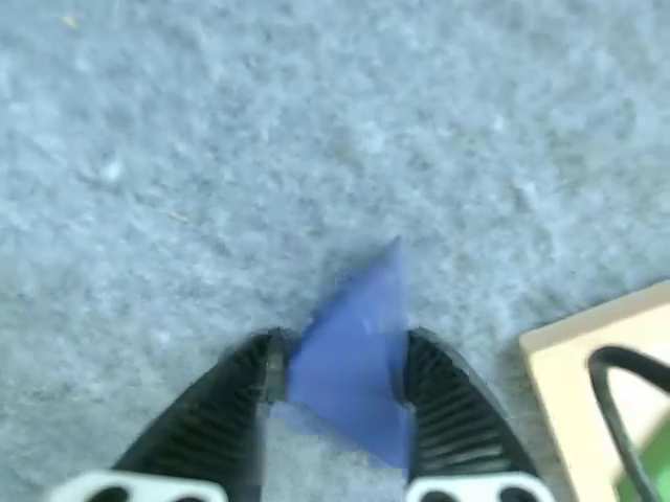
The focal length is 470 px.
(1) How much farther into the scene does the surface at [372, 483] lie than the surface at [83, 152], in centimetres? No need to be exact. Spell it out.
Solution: four centimetres
